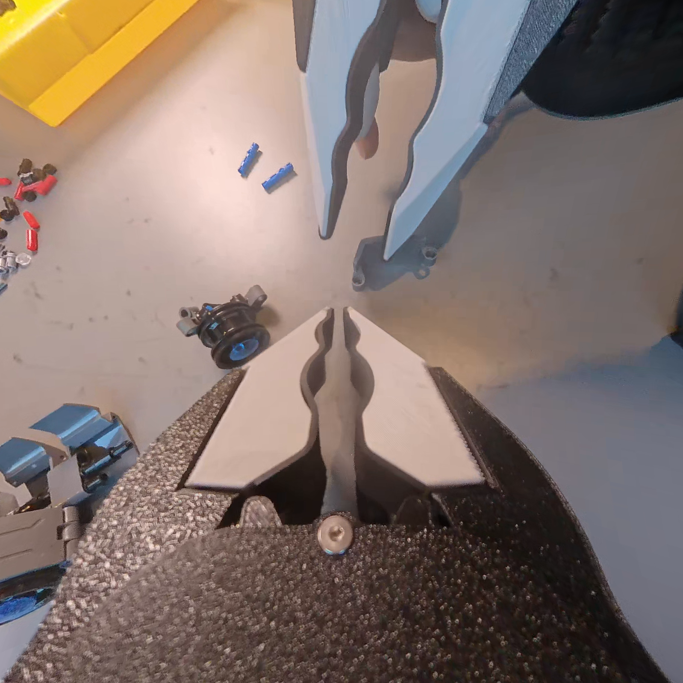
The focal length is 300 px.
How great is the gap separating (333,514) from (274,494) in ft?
0.05

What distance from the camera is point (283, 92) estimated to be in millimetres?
229

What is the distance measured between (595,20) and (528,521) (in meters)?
0.29

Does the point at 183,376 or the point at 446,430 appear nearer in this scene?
the point at 446,430

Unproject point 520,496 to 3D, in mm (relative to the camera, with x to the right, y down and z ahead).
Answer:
(37, 32, 61)

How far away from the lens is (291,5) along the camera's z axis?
25.8 centimetres

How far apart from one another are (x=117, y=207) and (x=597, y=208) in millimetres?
306

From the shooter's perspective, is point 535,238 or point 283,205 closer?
point 535,238

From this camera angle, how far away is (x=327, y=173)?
0.13 meters

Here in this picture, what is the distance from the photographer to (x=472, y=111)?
0.11 metres

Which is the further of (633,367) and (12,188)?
(12,188)

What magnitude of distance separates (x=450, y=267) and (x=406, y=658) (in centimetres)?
16.5

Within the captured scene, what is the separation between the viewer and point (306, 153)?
0.685 ft

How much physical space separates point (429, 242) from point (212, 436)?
6.12 inches

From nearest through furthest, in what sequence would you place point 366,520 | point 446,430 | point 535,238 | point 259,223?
1. point 446,430
2. point 366,520
3. point 535,238
4. point 259,223

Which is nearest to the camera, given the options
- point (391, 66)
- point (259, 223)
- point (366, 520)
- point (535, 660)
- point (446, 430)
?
point (535, 660)

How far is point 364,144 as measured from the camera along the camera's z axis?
0.597 feet

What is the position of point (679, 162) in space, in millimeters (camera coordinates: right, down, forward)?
(194, -103, 171)

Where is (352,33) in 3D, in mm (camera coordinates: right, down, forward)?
(4, -111, 110)

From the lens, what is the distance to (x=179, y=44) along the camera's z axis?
26.1cm

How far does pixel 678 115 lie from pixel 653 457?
0.668 feet

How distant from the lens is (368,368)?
0.10m

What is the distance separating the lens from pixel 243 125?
224 mm
